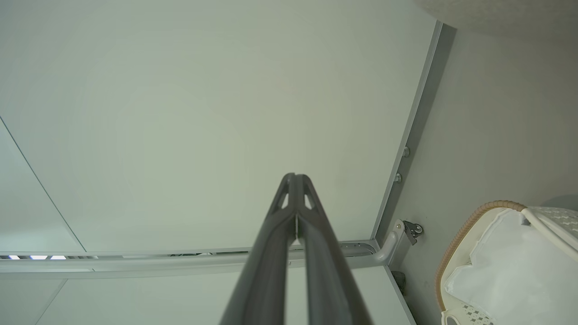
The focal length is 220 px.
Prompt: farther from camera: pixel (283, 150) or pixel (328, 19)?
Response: Pixel (283, 150).

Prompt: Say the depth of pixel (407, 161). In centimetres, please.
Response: ~79.8 centimeters.

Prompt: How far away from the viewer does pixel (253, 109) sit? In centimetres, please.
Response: ~62.1 centimeters.

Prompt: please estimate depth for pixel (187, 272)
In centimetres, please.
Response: ~75.0 centimeters.

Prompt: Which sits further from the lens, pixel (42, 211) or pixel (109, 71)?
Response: Pixel (42, 211).

